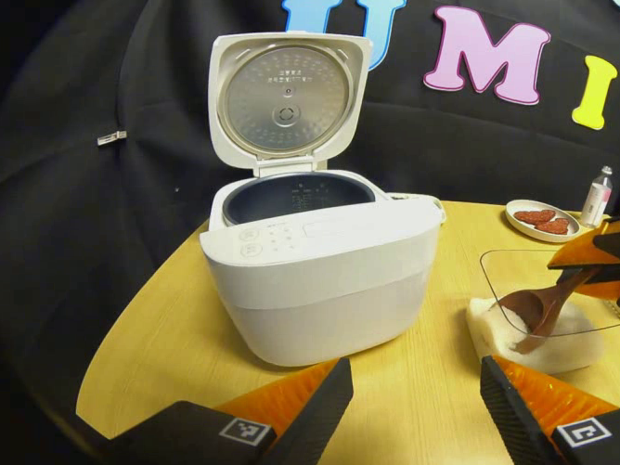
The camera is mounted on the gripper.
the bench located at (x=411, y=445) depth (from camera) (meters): 0.207
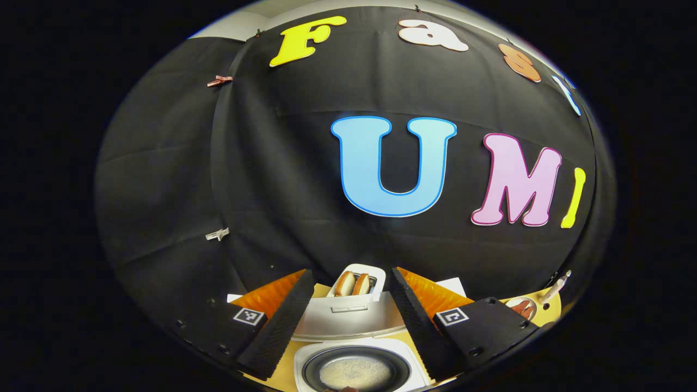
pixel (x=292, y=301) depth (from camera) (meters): 0.094
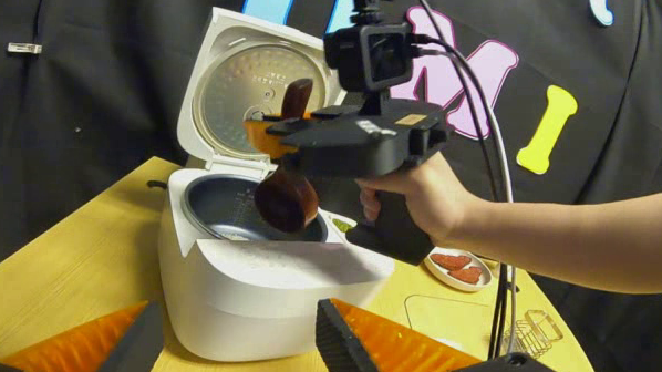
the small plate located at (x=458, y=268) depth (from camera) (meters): 0.834
